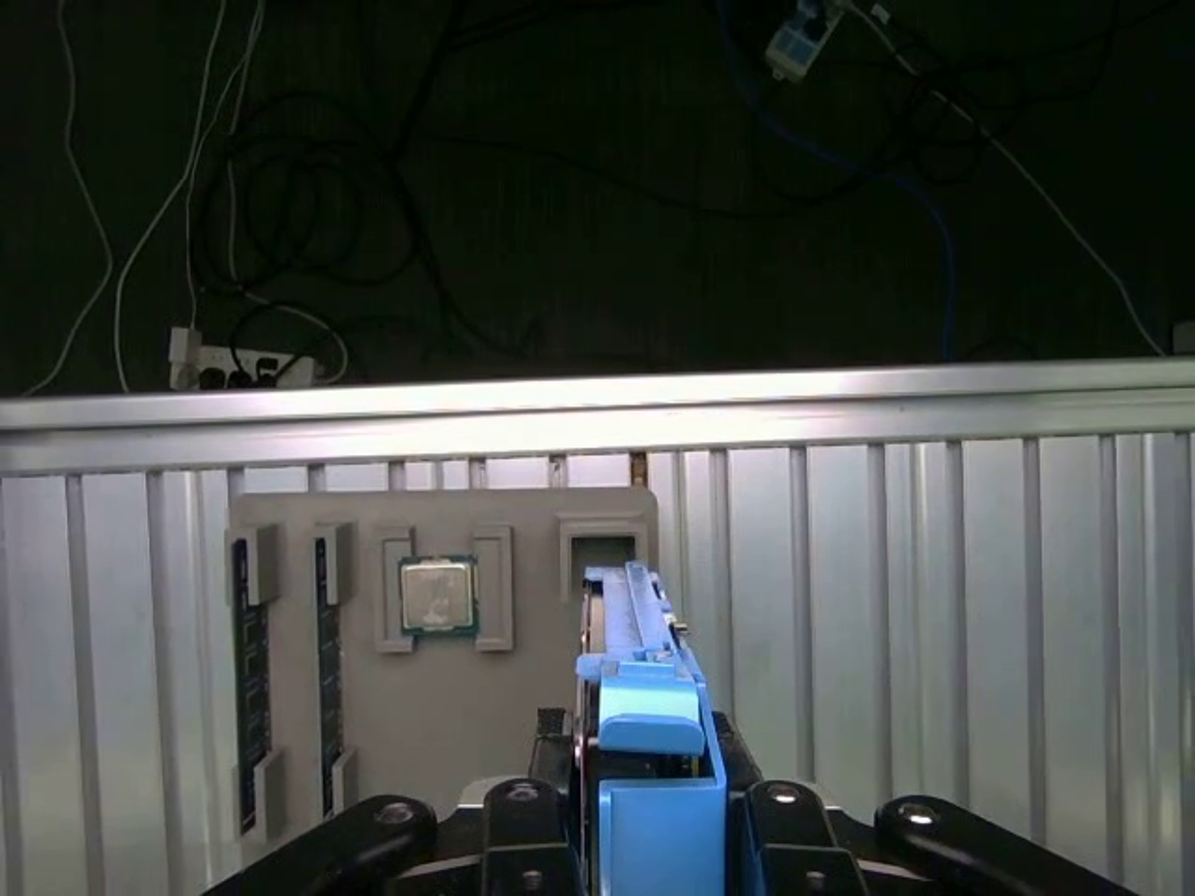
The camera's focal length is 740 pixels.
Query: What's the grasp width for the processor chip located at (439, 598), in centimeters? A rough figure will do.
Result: That'd be about 4 centimeters.
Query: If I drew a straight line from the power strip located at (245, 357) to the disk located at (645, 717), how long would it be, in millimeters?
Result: Roughly 1237 millimeters in a straight line.
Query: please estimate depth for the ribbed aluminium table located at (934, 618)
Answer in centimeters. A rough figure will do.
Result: That's 37 centimeters.
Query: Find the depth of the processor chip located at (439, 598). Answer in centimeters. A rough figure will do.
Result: 35 centimeters or so.
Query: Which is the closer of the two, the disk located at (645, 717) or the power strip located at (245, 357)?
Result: The disk is the nearer one.
